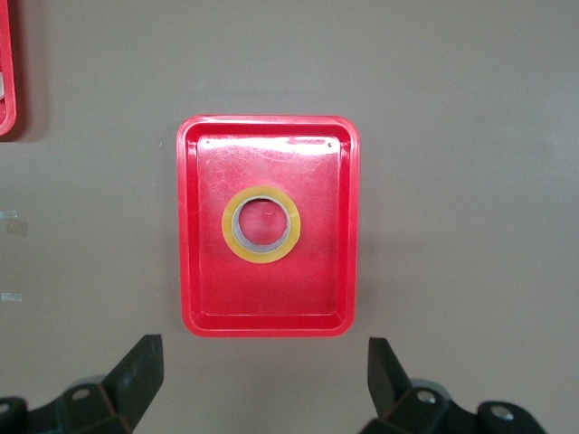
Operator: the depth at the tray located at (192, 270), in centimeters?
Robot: 53.2
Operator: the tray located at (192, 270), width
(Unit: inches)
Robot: 10.5
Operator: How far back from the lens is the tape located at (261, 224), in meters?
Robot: 0.547
